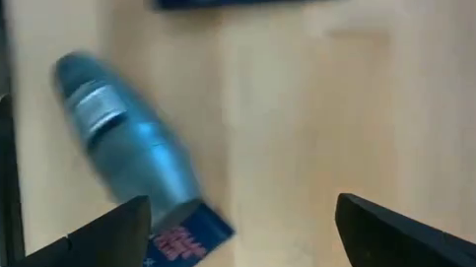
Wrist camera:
To touch the grey tube at (125, 151), the robot must shift its gripper 5.5 cm left, 0.6 cm up and 4.6 cm forward.
